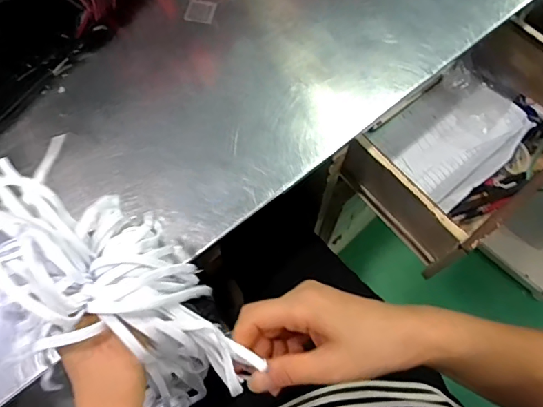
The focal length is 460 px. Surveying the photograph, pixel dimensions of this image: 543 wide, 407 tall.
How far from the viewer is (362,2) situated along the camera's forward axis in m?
0.581

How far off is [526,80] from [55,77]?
25.35 inches

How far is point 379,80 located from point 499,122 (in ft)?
0.695

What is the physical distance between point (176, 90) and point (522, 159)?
49.2 centimetres

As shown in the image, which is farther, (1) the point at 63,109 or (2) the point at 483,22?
(2) the point at 483,22

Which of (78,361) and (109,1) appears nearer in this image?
(78,361)

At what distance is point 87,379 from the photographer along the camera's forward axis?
0.303 meters

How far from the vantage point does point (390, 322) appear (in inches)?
12.75

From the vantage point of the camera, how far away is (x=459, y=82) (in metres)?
0.602

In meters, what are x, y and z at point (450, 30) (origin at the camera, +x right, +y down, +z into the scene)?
(0.217, -0.211, 0.559)

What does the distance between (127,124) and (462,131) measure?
0.445 m

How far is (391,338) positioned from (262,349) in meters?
0.089

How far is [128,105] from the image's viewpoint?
20.51 inches

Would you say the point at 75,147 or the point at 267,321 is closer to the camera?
the point at 267,321

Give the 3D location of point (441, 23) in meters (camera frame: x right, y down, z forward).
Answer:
(0.208, -0.222, 0.564)

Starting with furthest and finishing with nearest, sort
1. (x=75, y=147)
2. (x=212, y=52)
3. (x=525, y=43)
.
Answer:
1. (x=525, y=43)
2. (x=212, y=52)
3. (x=75, y=147)

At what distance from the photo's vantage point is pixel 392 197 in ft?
2.006

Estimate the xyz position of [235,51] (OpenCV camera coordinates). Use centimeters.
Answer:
(-4.4, -18.6, 55.1)

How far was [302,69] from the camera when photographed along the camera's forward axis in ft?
1.756

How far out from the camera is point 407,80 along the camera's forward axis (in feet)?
1.775

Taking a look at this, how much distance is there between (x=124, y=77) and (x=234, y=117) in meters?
0.147

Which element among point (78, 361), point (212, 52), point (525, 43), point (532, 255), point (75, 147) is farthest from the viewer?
point (532, 255)

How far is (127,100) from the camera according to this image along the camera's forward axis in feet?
1.718
